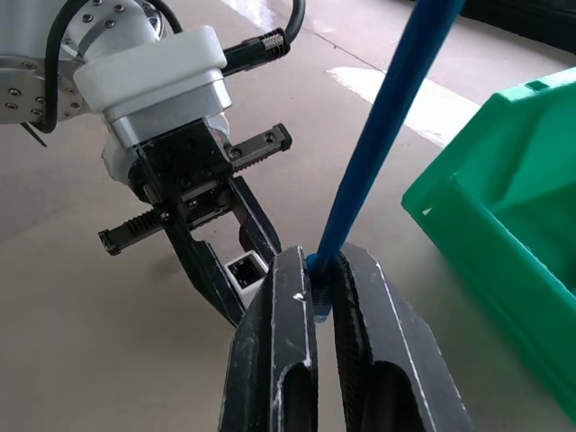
Question: Can you tell how far the spot at pixel (117, 100) is from the camera, in centimeters? Return JSON.
Answer: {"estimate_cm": 13.6}

Question: Please tell me the depth of the spot at pixel (15, 45) as seen from the camera. Report lengths in centimeters. Return JSON.
Answer: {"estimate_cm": 17.0}

Question: Estimate depth: the spot at pixel (485, 140). Report lengths in centimeters. Return JSON.
Answer: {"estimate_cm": 16.5}

Question: How far away does the spot at pixel (349, 193) sit from the point where this was shot, in centimeters? Return JSON.
Answer: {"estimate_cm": 6.8}

Question: Report the depth value at the spot at pixel (384, 247). Report lengths in centimeters. Return JSON.
Answer: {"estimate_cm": 21.2}

Question: I want to know how far the spot at pixel (13, 262) is from the spot at pixel (384, 247). Report lengths in centimeters. Return JSON.
Answer: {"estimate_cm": 24.5}

